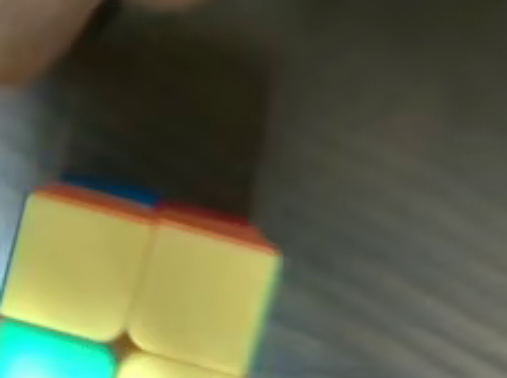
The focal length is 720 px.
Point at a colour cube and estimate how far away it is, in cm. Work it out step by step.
Location: (145, 275)
Edge pixels: (2, 298), (248, 363)
Size in pixels = √((248 − 2)² + (363 − 298)²) = 254 px
True size ≈ 4.8 cm
Distance from the camera = focal length × true size / size in pixels = 720 × 4.8 / 254 = 13.6 cm
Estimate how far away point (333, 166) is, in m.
0.182
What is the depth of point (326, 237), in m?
0.185
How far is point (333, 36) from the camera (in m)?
0.178
